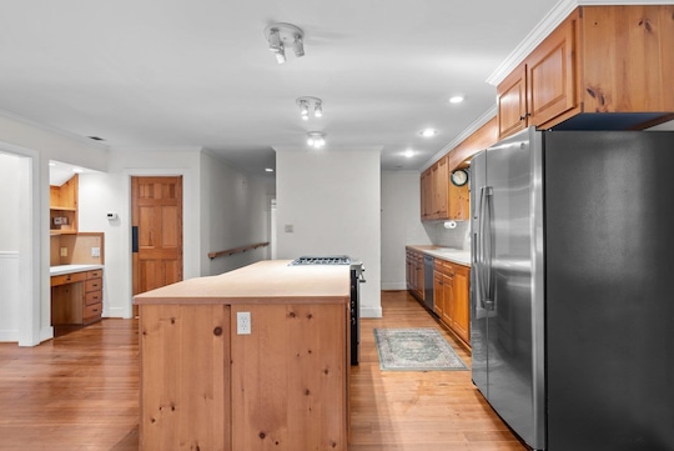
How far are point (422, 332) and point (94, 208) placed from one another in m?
4.84

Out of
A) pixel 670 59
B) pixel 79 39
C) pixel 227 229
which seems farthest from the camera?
pixel 227 229

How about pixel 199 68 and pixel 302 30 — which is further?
pixel 199 68

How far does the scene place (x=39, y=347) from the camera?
452cm

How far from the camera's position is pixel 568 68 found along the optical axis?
2.20 meters

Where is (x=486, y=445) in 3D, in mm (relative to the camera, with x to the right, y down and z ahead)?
(874, 1288, 2394)

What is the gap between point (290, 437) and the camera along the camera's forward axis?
7.00 feet

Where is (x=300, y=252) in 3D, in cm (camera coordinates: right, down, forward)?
(-52, 39, 589)

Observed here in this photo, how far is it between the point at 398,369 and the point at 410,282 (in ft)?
13.6

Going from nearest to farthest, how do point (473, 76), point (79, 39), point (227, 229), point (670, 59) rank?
point (670, 59) < point (79, 39) < point (473, 76) < point (227, 229)

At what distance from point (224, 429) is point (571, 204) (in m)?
2.18

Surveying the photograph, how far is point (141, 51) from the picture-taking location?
279 cm

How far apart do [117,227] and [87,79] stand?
3128 millimetres

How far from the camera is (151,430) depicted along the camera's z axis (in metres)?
2.15

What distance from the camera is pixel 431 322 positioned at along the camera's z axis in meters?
5.39

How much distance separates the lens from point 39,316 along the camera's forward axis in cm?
469

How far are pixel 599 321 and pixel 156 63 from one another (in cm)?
324

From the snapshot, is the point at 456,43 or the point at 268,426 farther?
the point at 456,43

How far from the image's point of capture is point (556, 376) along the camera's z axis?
2200 mm

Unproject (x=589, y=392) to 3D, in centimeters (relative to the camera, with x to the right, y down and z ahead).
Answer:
(135, 89, 218)

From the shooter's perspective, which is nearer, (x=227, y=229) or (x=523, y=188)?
(x=523, y=188)

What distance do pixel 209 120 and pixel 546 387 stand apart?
3961 mm

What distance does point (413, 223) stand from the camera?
26.9ft
